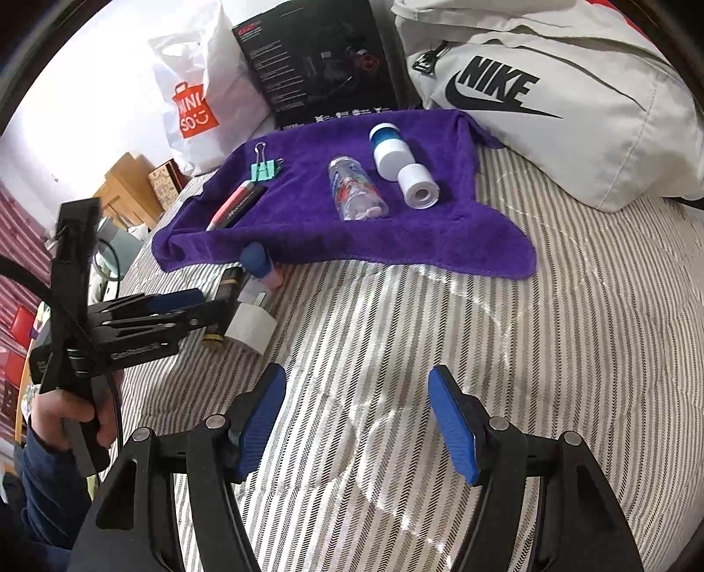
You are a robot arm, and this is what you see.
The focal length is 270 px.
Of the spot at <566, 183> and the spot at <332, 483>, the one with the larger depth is the spot at <566, 183>.
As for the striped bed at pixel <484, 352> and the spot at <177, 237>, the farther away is the spot at <177, 237>.
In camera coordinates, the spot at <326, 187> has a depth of 26.8cm.
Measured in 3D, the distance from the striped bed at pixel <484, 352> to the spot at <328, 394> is 10.1cm.
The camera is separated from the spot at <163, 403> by 19.1cm.
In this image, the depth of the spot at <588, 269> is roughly 15.3cm.
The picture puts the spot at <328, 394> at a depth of 16.4cm.
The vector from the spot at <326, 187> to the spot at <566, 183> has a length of 24.5cm.
